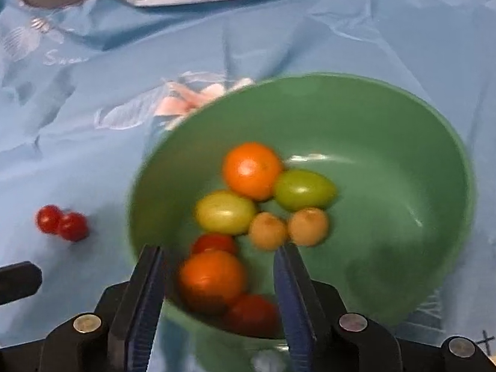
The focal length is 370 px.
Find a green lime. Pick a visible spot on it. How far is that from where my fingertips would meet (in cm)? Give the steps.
Where the fingertips would meet: at (226, 260), depth ~ 12.9 cm
Green lime: at (300, 189), depth ~ 25.7 cm
Ahead = object depth - fingertip depth = 25.7 - 12.9 = 12.8 cm
Right of the fingertips ~ 5.3 cm
Down from the fingertips ~ -1.5 cm
Straight-line distance = sqrt(ahead**2 + right**2 + down**2) = sqrt(12.8**2 + 5.3**2 + (-1.5)**2) = 13.9 cm
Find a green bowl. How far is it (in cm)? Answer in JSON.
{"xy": [400, 170], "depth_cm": 24.7}
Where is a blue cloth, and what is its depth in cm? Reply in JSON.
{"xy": [466, 23], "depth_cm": 43.5}
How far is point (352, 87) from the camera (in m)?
0.256
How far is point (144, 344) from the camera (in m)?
0.080
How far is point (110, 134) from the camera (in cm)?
39.9
